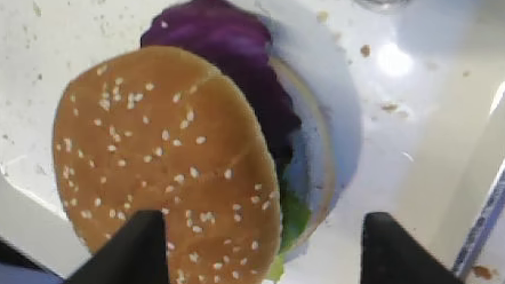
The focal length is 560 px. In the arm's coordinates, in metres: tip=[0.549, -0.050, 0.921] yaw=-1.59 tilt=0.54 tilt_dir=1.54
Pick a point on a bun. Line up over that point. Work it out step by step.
Bun: pixel (155, 132)
Where the gripper would land: (402, 111)
Error right in the image ≈ -0.054 m
Error up in the image ≈ 0.005 m (as if seen from straight overhead; perspective puts the point's pixel below the landing spot)
Image right, in the arm's axes = (cos(yaw), sin(yaw)) = (cos(-1.59), sin(-1.59)) = (-0.019, -1.000)
Image up, in the arm's axes = (-sin(yaw), cos(yaw)) = (1.000, -0.019)
Move = error right × image right + error up × image up = -0.054 × (-0.019, -1.000) + 0.005 × (1.000, -0.019) = (0.006, 0.054) m
New position = tip + move = (0.549, -0.050) + (0.006, 0.054) = (0.555, 0.004) m
Length of the move = √(0.006² + 0.054²) = 0.054 m
Lined up before moving (within 0.02 m)? 0.054 ≥ 0.02, so no
